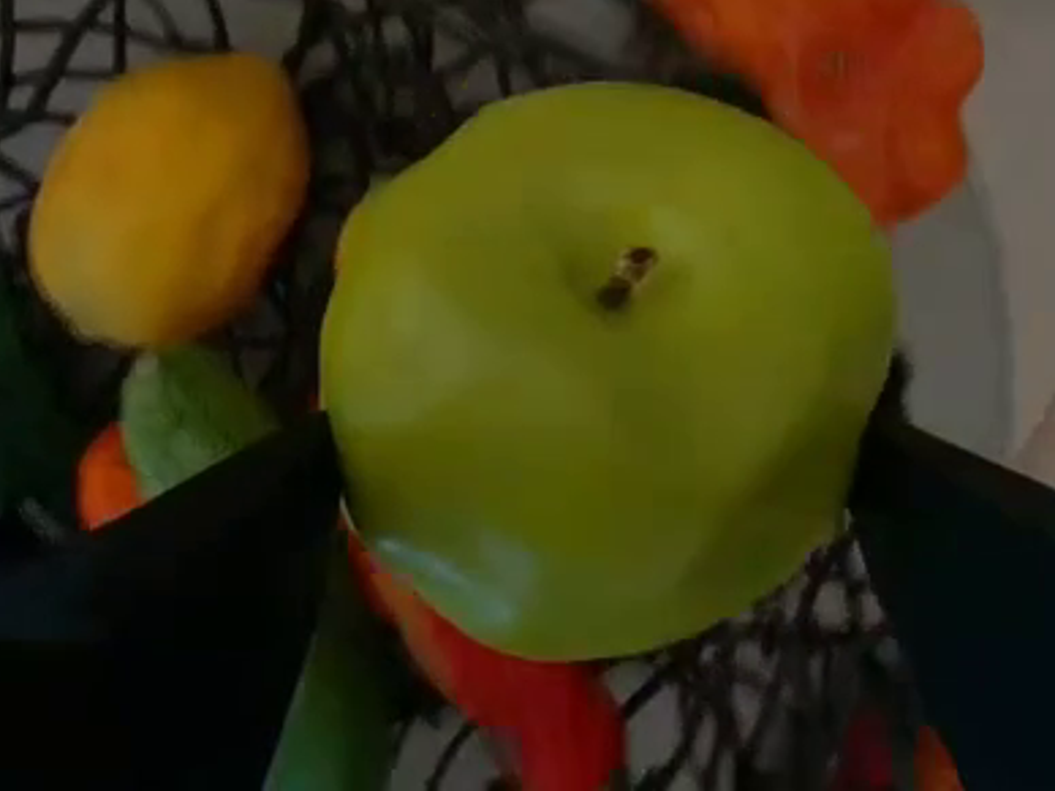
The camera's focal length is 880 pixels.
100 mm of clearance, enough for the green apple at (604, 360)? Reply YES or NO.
YES

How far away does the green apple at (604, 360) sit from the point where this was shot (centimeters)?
8.9 cm, roughly.

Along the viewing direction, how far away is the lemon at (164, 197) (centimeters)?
Estimated at 20.0 cm.

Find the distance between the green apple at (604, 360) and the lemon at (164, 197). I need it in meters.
It's about 0.146 m.

